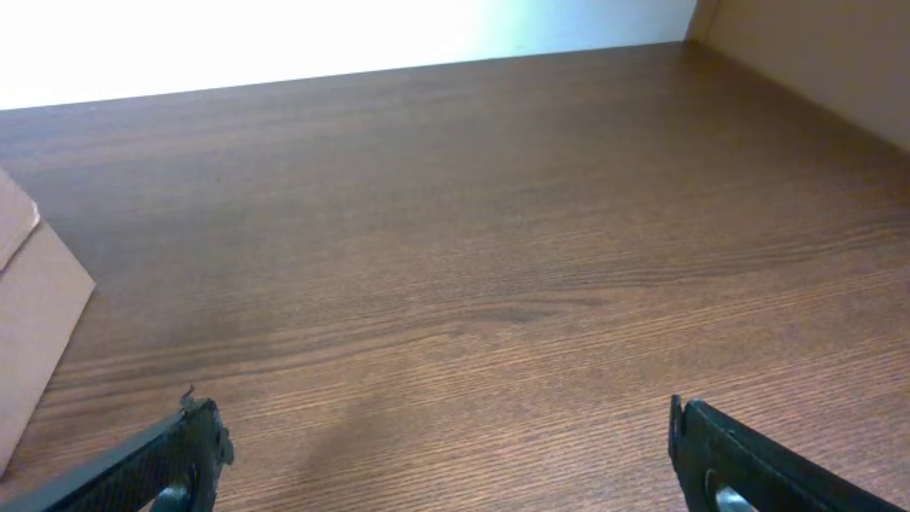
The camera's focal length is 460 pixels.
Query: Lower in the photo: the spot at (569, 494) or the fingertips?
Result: The spot at (569, 494) is lower in the photo.
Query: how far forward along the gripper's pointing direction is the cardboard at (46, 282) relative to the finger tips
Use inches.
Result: About 6.4 in along the axis.
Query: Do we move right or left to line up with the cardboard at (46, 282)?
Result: Left for the cardboard at (46, 282).
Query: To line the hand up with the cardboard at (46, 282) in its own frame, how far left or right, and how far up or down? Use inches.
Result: Shift 9.4 in left and 2.2 in down.
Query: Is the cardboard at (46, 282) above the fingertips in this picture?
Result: Yes.
